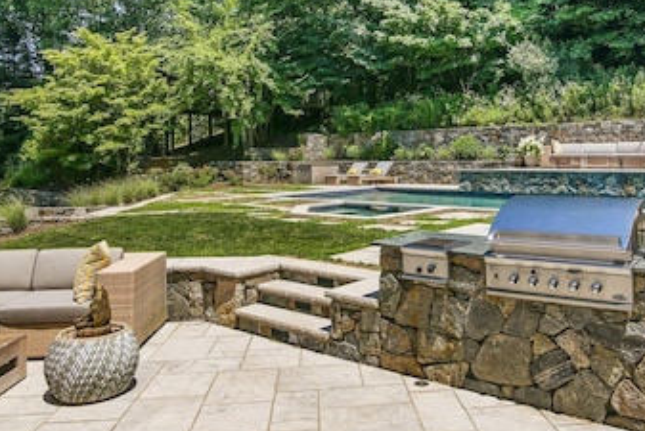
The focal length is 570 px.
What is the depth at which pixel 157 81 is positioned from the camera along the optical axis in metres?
17.1

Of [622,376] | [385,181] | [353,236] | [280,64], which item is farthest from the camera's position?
[280,64]

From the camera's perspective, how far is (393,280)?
375 centimetres

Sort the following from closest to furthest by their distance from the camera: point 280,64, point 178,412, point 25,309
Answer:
point 178,412 < point 25,309 < point 280,64

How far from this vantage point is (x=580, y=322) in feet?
9.73

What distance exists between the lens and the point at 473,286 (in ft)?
11.0

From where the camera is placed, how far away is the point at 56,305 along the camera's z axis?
4.40 meters

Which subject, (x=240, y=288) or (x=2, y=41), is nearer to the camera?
(x=240, y=288)

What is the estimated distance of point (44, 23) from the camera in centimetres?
2144

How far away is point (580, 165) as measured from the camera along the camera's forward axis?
1273cm

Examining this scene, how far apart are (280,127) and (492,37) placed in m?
9.98

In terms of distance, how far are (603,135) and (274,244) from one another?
10130 millimetres

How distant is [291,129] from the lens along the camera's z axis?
22826 mm

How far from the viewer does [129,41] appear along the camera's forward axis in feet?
61.4

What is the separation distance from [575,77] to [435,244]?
14194 mm

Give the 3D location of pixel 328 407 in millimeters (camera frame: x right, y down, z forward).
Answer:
(57, 1084, 3493)

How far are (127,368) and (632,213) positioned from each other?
311 centimetres

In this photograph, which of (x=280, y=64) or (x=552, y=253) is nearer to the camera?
(x=552, y=253)

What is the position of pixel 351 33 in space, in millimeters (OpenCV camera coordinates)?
(956, -5891, 17901)

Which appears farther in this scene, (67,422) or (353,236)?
(353,236)

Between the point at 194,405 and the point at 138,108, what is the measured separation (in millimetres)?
14266

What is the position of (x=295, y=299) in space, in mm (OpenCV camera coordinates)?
(-190, 662, 4848)

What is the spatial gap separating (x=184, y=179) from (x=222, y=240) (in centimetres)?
982
